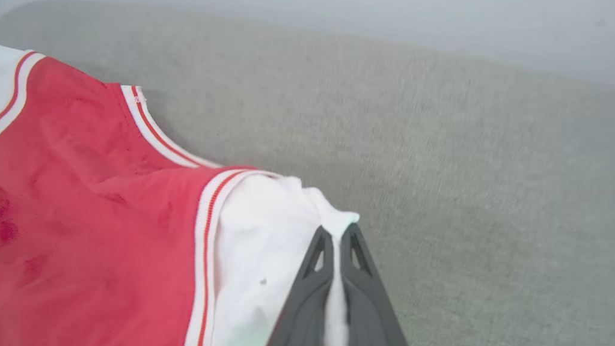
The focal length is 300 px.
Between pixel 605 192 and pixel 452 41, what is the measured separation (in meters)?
0.289

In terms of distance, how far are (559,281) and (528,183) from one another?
75 millimetres

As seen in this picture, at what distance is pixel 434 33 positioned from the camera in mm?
416

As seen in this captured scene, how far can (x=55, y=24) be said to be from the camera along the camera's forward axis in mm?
442

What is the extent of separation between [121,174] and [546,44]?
51.0 centimetres

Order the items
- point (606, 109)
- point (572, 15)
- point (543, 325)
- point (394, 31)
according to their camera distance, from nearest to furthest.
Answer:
point (543, 325)
point (606, 109)
point (572, 15)
point (394, 31)

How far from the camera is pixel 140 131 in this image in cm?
27.8

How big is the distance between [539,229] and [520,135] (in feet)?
0.270

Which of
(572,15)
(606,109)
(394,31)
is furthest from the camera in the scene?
(394,31)

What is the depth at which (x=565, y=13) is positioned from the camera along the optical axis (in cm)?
32.4

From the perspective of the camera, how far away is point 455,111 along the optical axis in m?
0.261

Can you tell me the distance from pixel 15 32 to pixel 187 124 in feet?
1.292

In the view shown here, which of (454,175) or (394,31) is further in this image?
(394,31)

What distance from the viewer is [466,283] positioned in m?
0.204

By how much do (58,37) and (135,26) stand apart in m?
0.125

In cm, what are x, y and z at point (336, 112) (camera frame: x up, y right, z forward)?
(5.6, 2.8, 27.9)

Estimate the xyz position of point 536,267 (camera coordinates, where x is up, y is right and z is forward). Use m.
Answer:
(-0.069, 0.165, 0.200)

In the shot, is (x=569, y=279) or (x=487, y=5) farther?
(x=487, y=5)

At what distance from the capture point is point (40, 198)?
272mm

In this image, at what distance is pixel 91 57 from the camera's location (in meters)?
0.385

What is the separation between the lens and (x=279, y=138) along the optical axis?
277mm

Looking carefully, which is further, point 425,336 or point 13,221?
point 13,221

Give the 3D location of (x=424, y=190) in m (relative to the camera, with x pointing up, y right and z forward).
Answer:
(-0.014, 0.094, 0.235)
